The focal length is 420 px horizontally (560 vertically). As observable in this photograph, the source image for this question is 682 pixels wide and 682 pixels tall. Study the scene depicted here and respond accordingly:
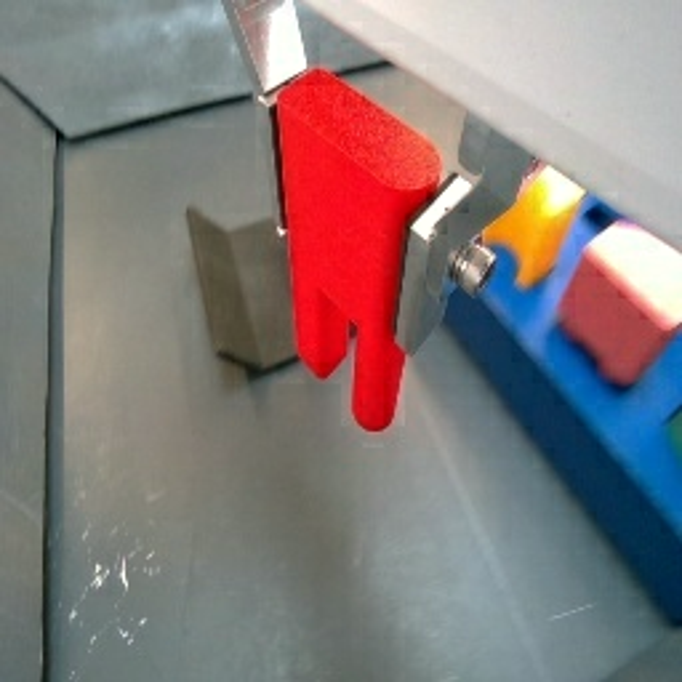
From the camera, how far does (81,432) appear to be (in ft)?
0.95

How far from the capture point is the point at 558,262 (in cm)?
29.3

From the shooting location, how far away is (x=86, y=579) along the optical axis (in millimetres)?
245

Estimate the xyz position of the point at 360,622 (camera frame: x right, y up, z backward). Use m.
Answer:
(0.016, -0.120, -0.234)

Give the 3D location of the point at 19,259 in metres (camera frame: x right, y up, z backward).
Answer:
(-0.252, 0.049, -0.331)

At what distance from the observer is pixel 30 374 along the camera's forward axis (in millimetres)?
290

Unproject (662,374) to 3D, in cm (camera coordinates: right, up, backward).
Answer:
(19.9, -1.5, -24.9)

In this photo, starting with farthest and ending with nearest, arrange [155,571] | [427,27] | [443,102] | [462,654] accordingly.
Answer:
[443,102] > [155,571] > [462,654] > [427,27]

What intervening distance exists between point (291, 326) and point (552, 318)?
18.3 cm

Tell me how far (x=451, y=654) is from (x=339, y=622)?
63mm

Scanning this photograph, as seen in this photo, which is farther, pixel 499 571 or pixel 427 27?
pixel 499 571

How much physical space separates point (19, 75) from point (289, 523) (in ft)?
1.47

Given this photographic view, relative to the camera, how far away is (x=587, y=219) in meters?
0.32

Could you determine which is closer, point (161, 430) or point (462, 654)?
point (462, 654)

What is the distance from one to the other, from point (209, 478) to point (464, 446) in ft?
0.57

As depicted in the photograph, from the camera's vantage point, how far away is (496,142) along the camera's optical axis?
9.2 centimetres

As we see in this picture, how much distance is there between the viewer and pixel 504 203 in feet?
0.32

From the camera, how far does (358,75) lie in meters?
0.51

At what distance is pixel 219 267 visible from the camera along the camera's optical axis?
32.9 cm

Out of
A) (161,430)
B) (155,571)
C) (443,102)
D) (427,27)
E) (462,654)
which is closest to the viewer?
(427,27)

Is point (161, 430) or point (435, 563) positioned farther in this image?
point (161, 430)

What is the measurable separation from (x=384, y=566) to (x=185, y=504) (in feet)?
0.42

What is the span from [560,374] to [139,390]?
28.6 centimetres
